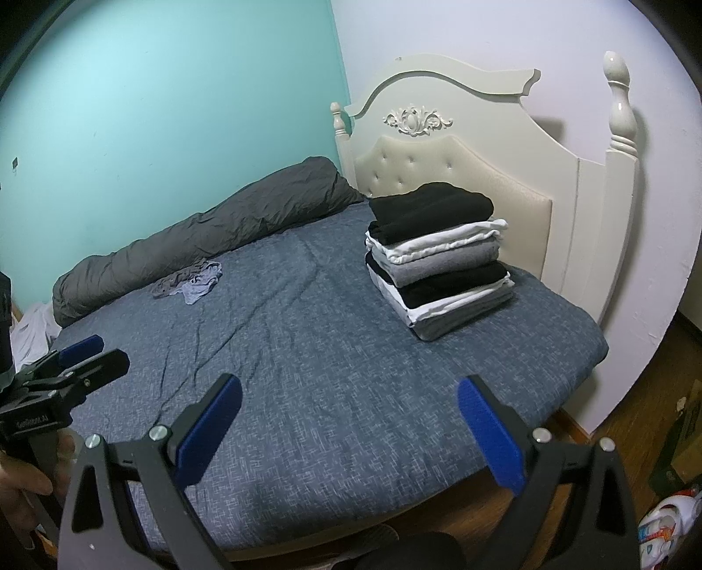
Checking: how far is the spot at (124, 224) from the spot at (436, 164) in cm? ~160.9 centimeters
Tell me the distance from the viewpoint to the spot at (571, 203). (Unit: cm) ~41.2 centimeters
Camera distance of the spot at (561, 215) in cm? ~45.2 centimeters
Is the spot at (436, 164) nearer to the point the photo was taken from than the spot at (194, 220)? Yes
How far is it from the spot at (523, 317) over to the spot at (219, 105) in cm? ~159.8 centimeters
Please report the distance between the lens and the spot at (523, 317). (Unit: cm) ~48.6 centimeters
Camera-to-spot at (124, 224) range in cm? ~110.4 centimeters
